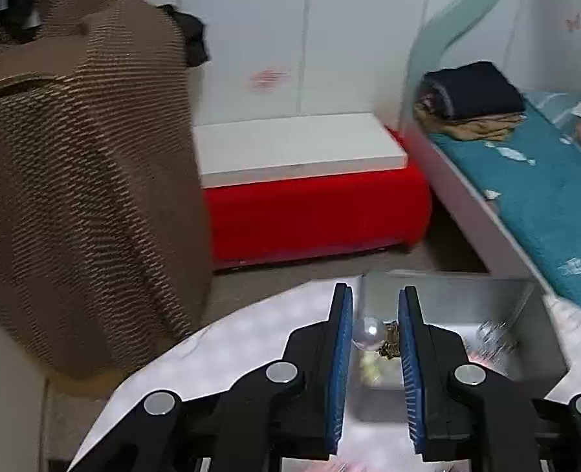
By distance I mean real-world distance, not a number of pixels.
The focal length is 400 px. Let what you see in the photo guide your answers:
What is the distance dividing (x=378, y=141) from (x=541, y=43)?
2.747ft

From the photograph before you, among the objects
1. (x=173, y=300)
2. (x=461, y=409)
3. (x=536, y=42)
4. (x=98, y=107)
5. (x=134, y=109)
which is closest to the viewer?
(x=461, y=409)

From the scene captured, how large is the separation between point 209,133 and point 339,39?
514 mm

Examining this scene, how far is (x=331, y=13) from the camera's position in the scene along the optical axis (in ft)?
3.621

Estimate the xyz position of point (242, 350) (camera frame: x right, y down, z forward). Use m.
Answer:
(-0.042, 0.093, 0.316)

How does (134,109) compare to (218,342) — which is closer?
(218,342)

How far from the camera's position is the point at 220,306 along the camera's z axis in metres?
1.211

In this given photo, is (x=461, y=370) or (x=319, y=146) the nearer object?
(x=461, y=370)

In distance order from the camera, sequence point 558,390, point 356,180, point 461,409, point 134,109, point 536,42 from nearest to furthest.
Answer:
point 461,409 → point 558,390 → point 134,109 → point 356,180 → point 536,42

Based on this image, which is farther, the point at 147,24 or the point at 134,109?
the point at 147,24

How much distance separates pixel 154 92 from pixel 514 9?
127.8cm

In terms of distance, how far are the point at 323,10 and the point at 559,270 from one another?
3.286 ft

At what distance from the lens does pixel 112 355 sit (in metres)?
0.689

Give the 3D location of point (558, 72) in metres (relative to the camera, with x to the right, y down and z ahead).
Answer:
(1.107, -0.687, 1.296)

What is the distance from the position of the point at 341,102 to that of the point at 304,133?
21.2 cm

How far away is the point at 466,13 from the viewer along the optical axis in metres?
1.105

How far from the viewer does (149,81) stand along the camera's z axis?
639 millimetres

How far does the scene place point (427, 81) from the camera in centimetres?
115.2

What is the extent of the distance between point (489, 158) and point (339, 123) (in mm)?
505

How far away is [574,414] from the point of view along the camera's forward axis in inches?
2.24

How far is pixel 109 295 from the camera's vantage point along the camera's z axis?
0.600 meters

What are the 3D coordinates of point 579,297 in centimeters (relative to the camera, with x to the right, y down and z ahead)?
(58.4, 14.3, 65.8)

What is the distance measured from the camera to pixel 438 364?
0.083 meters
